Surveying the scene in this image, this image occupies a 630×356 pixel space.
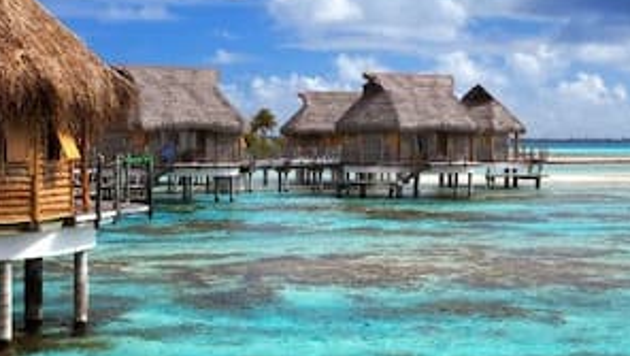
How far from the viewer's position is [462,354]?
16.4 meters

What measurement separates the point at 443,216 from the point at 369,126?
1203 cm

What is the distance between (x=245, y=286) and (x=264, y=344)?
20.0 feet

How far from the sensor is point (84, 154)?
17.1m

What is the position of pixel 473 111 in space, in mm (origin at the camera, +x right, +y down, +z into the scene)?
(8953, -3743, 62655)

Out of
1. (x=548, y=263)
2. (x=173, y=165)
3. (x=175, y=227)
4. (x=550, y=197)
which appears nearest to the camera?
(x=548, y=263)

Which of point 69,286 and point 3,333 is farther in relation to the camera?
point 69,286

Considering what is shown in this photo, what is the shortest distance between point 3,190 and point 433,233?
21683 millimetres

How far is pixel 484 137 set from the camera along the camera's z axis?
2414 inches

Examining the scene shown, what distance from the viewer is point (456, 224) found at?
38329mm

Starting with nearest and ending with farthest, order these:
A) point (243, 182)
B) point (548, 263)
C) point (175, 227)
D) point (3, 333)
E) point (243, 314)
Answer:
point (3, 333)
point (243, 314)
point (548, 263)
point (175, 227)
point (243, 182)

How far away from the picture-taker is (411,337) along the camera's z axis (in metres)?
17.6

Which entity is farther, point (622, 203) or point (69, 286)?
point (622, 203)

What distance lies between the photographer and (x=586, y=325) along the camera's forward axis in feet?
62.3

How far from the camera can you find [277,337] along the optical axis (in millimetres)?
17522

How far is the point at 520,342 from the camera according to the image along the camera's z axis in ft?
57.0

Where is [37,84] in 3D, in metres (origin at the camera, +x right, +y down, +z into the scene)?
(-3.71, -1.25, 14.49)

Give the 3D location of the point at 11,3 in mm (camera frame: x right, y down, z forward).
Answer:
(-4384, -2521, 15654)

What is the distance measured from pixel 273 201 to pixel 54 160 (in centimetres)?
3431

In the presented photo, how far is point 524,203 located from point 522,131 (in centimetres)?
1344

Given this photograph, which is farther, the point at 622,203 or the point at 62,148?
the point at 622,203

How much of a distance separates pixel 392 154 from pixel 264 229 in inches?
744

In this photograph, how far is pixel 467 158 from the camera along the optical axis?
55.8 metres
